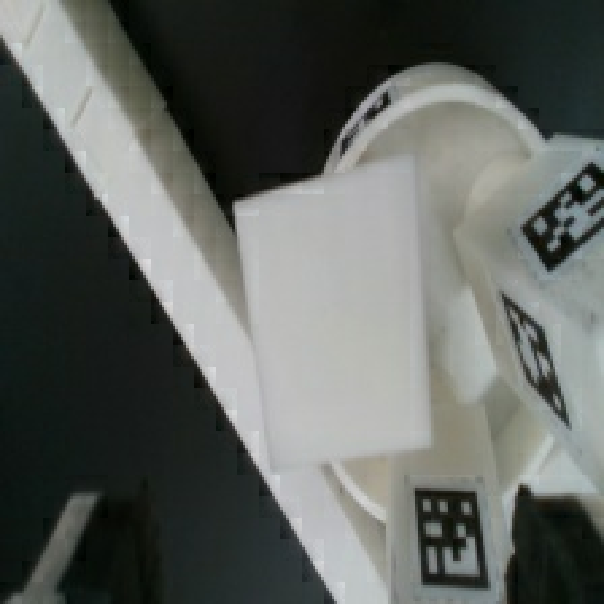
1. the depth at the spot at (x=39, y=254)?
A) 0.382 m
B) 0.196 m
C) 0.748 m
B)
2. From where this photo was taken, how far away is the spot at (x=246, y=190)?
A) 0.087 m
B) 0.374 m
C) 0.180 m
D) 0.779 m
C)
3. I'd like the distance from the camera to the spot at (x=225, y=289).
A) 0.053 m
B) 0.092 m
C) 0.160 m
C)
